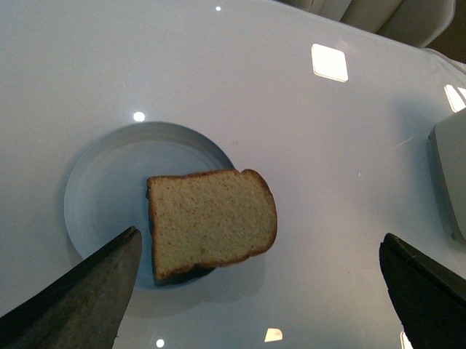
From the camera's own point of view, is the plate at x=105, y=200 toward its right or left? Left
If you ran np.fliplr on the photo, which side would the plate at x=105, y=200 appear on, right or left? Right
